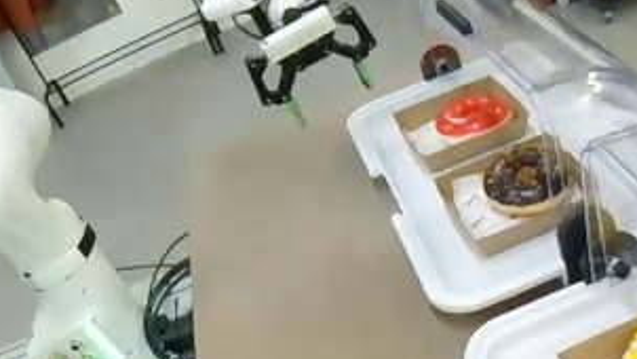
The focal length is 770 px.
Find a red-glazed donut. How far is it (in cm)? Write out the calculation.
Location: (471, 115)
Endpoints: (437, 123), (509, 105)
Size in pixels = √((509 - 437)² + (123 - 105)²) = 74 px
Real size ≈ 9.1 cm
Distance = focal length · real size / size in pixels = 770 · 9.1 / 74 = 94.7 cm
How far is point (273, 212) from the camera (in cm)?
97.2
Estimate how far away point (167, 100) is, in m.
3.744
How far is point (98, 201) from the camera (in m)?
3.158
